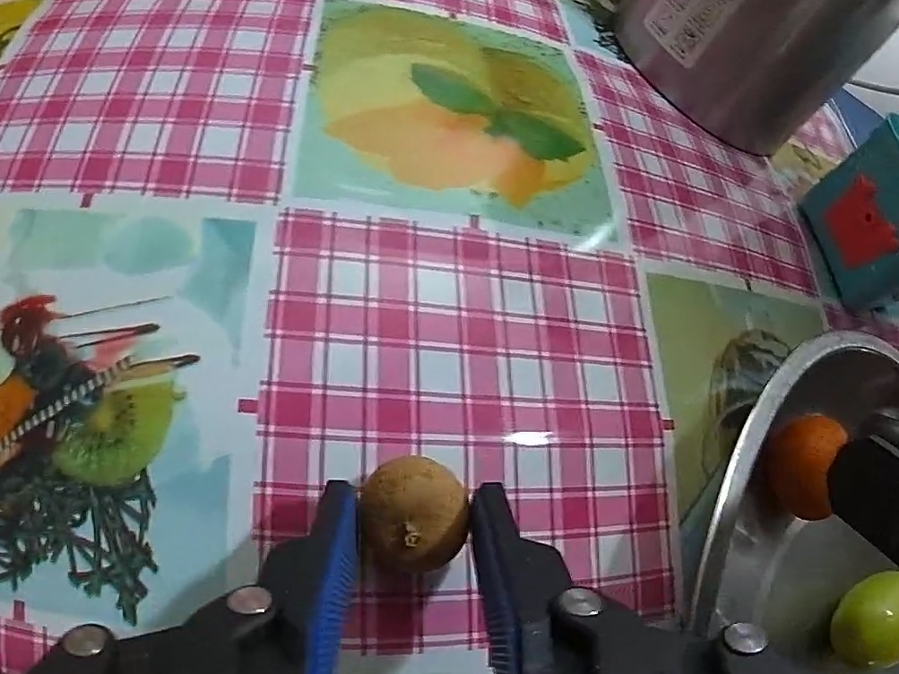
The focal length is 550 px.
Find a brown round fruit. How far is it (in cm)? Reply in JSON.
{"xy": [410, 503], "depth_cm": 11.5}
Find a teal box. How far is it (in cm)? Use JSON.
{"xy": [858, 211], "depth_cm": 19.9}
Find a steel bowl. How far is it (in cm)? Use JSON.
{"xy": [768, 567], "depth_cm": 15.6}
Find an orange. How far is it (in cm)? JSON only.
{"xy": [799, 454], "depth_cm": 15.1}
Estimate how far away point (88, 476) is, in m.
0.121
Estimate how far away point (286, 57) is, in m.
0.184
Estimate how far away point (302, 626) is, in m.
0.074
